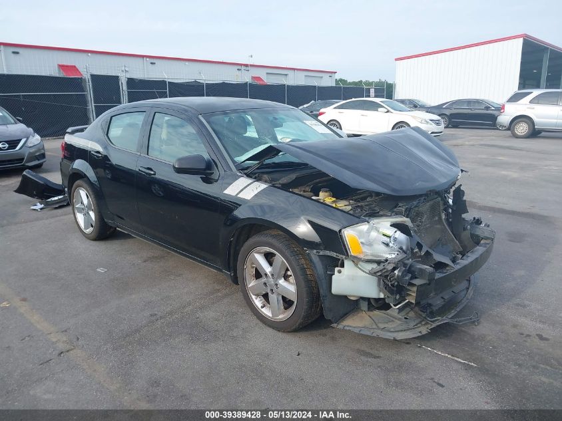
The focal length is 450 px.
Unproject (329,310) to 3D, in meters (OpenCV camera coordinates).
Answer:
(0.34, 0.70, 3.13)

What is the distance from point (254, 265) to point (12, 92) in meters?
16.2

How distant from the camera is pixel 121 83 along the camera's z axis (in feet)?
62.5

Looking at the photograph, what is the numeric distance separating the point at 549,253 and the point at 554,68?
46.0 metres

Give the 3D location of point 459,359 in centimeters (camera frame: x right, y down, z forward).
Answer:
(121, 101, 308)

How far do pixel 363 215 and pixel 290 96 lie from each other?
23.9 meters

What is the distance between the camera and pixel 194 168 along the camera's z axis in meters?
3.64

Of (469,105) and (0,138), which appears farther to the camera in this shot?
(469,105)

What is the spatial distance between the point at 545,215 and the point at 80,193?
21.0ft

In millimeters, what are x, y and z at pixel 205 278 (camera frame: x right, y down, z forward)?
(-746, 671, 4465)

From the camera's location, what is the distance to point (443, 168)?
12.7 ft

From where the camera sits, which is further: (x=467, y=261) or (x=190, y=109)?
(x=190, y=109)

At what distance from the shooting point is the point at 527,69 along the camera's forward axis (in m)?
42.8

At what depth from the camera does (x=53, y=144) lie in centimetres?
1516

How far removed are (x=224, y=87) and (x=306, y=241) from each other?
21.0 meters

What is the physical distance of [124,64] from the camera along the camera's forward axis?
96.6 ft

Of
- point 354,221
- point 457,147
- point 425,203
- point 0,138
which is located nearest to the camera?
point 354,221

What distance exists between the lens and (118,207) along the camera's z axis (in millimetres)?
4818

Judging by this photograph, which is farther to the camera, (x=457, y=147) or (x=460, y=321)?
(x=457, y=147)

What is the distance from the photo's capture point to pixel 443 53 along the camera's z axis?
30492 mm

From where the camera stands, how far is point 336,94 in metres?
29.3

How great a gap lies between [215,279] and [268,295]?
1.08 meters

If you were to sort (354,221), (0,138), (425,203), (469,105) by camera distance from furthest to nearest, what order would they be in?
1. (469,105)
2. (0,138)
3. (425,203)
4. (354,221)
